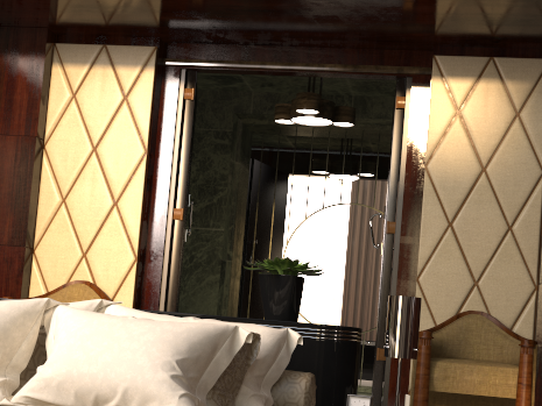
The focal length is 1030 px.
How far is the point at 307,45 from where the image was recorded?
5.68 meters

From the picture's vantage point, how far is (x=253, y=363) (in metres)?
2.82

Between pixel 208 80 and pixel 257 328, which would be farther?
pixel 208 80

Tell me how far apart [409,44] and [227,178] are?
2084 mm

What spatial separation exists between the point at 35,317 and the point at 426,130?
3.28 meters

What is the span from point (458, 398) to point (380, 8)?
1935 millimetres

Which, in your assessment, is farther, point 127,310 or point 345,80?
point 345,80

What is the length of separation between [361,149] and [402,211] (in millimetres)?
1959

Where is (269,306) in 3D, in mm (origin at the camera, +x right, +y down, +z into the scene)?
(-4, 326, 3238)

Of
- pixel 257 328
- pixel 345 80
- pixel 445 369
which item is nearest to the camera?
pixel 257 328

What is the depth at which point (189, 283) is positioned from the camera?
7.14 m

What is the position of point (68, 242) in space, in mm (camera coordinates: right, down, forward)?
(-1110, 217, 5638)

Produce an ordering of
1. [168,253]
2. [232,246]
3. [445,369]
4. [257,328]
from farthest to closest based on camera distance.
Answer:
[232,246] > [168,253] > [445,369] > [257,328]

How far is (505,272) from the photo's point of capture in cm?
523

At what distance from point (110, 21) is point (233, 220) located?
7.03 ft

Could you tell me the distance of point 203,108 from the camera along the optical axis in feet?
23.9

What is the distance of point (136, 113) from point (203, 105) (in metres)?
1.65

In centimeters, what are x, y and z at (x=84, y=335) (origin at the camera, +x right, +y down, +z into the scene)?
(-46, 33, 251)

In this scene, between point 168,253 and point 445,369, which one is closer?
point 445,369

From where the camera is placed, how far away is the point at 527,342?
467 centimetres

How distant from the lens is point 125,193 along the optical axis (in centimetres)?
563

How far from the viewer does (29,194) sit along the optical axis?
561 cm

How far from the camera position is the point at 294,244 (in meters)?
7.38
